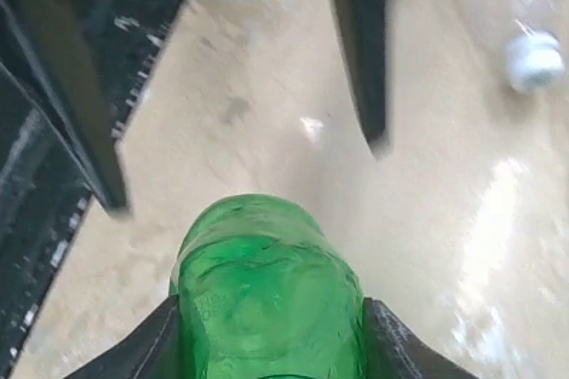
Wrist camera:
Can I get the width of the white cap @ [535, 64]?

3.1 cm

Which is at a greater distance from the camera, the green bottle @ [268, 297] or the white cap @ [535, 64]?

the white cap

